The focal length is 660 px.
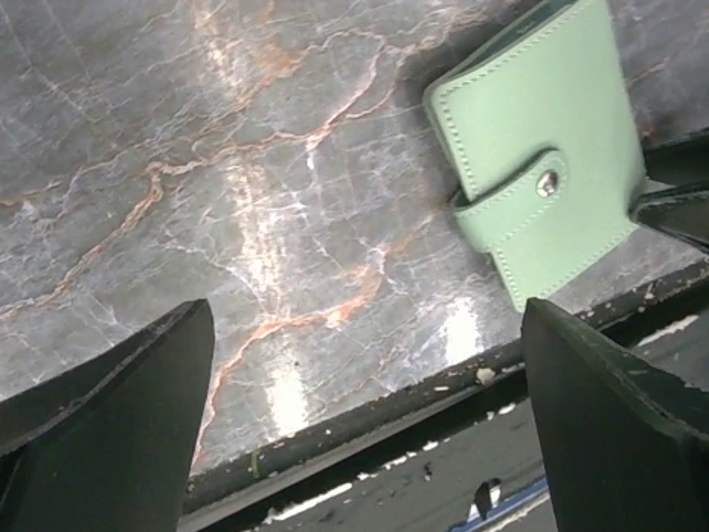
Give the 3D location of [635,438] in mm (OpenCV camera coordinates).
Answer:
(37, 22, 86)

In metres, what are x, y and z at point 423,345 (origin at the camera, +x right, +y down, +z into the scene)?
(0.027, 0.031, 0.263)

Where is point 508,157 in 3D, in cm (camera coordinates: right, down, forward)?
(5.3, -3.8, 22.6)

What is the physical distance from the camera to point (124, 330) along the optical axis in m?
0.202

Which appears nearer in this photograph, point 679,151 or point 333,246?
point 333,246

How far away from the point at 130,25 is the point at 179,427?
0.344ft

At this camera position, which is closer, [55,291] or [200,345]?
[200,345]

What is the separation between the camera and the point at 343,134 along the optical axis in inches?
8.23

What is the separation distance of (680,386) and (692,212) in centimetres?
17.6

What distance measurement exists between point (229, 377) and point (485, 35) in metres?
0.144

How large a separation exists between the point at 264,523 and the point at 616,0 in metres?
0.240

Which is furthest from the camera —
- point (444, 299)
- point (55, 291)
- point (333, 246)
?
point (444, 299)

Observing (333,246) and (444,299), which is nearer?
(333,246)

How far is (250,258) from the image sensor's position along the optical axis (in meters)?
0.212

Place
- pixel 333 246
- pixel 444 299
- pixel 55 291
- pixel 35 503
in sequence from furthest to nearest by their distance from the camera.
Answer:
pixel 444 299
pixel 333 246
pixel 55 291
pixel 35 503

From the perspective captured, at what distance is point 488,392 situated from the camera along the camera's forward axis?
0.302m

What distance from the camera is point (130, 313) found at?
0.201 m

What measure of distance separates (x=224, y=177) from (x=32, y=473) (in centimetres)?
13.4

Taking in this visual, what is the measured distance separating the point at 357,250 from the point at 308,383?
0.053 meters

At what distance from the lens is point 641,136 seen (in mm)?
274

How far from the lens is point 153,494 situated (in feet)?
0.364

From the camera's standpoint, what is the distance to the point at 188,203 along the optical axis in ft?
0.639

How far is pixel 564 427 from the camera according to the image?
117mm
